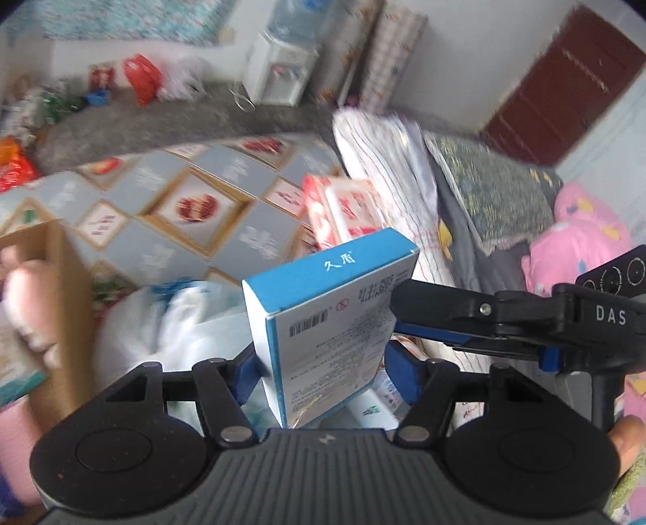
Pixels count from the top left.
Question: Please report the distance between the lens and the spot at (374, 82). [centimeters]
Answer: 145.4cm

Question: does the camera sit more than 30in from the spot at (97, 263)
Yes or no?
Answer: no

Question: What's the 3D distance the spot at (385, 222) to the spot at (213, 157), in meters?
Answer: 0.303m

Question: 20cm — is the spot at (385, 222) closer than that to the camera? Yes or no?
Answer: no

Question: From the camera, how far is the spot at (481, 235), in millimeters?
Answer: 559mm

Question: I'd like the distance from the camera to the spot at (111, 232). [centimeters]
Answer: 32.6cm

